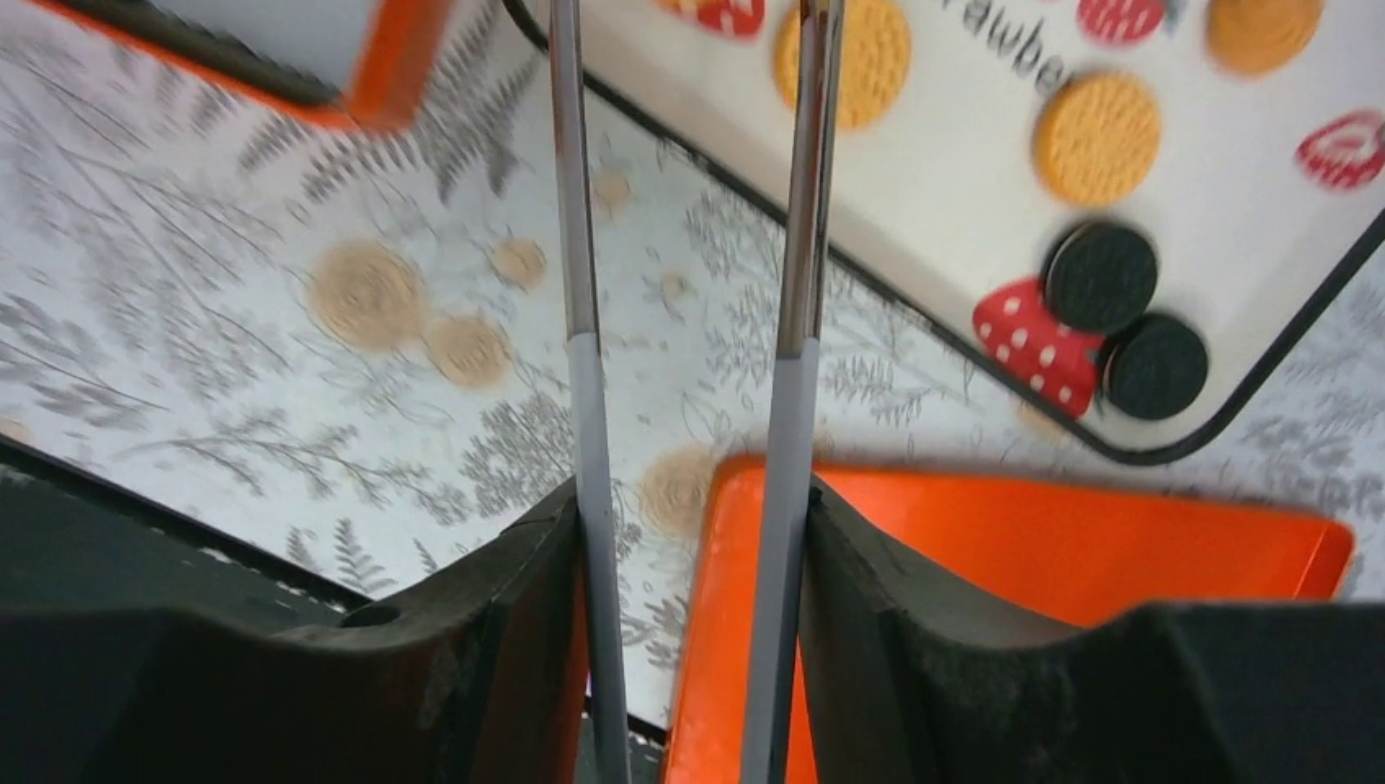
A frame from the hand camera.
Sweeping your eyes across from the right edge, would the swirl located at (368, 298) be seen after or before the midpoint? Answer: after
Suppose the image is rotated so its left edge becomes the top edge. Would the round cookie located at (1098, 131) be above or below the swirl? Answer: below
